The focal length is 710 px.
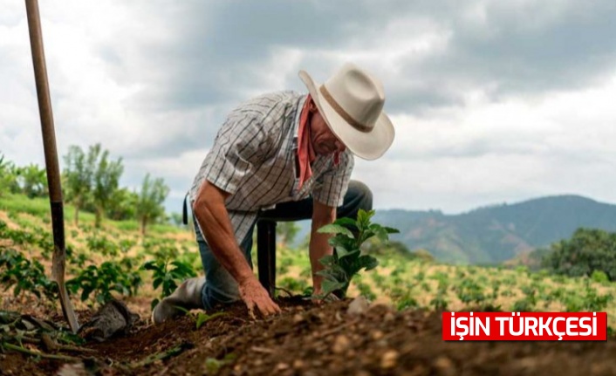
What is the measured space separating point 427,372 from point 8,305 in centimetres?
469

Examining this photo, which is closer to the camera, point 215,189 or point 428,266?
point 215,189

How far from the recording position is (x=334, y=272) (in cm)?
337

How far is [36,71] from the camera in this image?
15.6ft

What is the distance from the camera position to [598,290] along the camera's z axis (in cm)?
1163

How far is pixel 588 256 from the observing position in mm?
21531

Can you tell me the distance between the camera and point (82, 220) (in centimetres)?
1750

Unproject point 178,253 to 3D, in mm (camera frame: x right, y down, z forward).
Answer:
(-1872, 945, 10250)

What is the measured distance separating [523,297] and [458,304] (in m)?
1.32

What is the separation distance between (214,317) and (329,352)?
1.56m

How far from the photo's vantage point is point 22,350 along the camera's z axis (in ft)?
10.5

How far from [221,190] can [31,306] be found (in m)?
3.20

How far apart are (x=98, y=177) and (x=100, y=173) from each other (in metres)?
0.10

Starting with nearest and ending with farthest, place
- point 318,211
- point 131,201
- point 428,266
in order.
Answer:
point 318,211
point 428,266
point 131,201

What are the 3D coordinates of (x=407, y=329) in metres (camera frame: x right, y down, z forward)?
(0.29, 0.41, 2.06)

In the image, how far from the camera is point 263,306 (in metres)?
3.27

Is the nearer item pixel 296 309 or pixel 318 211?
pixel 296 309

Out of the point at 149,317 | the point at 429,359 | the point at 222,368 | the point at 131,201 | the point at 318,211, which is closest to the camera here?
the point at 429,359

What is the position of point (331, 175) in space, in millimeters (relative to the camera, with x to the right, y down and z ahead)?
(136, -72, 4160)

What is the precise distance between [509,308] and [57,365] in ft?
19.9

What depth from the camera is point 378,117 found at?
141 inches

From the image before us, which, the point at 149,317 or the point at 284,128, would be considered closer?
the point at 284,128

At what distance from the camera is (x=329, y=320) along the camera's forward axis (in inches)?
92.7
